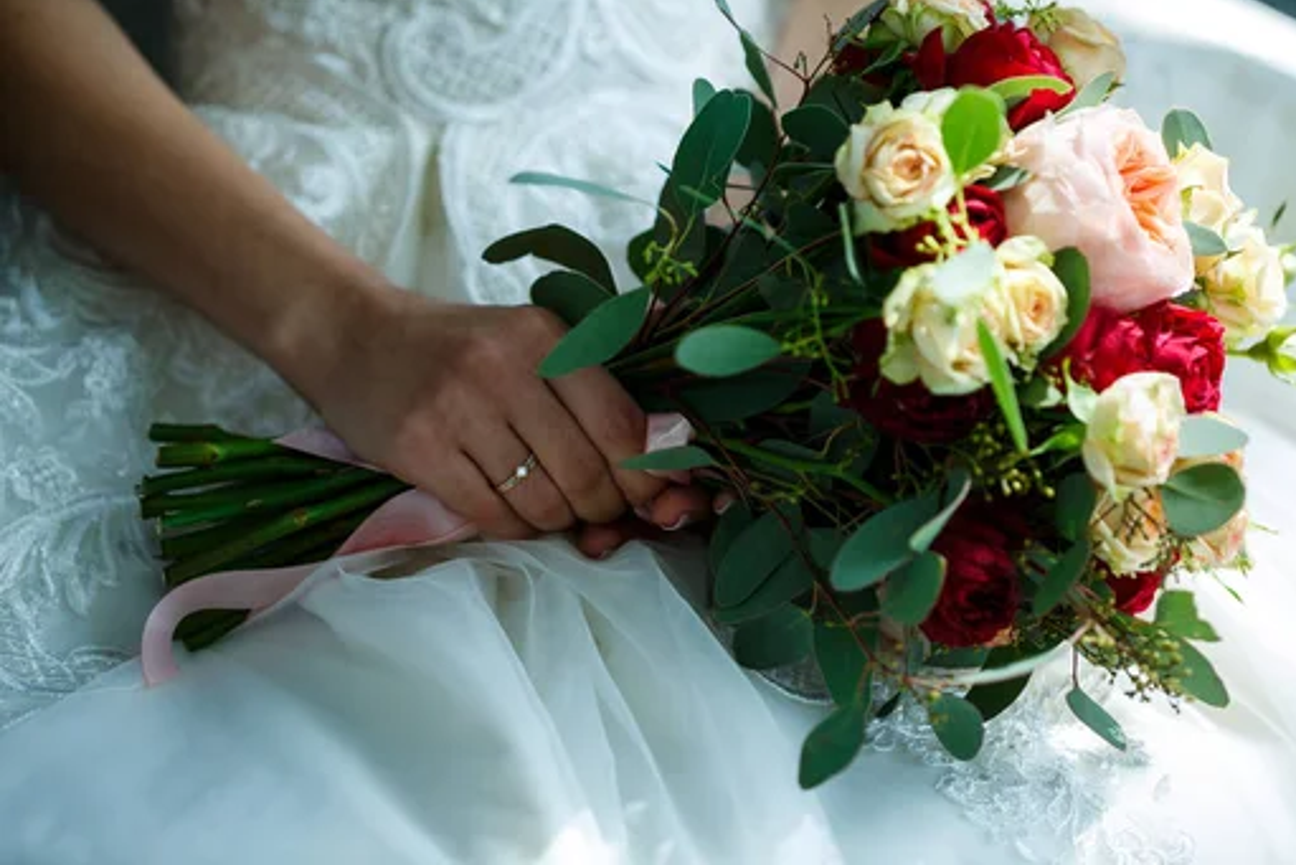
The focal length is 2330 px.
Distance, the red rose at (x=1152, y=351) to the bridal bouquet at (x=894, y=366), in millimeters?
98 mm.

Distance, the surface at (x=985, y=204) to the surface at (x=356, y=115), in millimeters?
373 mm.

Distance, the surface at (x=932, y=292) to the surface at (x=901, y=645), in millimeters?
153 mm.

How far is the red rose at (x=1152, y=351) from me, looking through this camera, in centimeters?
79.3 cm.

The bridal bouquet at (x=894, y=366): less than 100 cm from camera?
Yes.

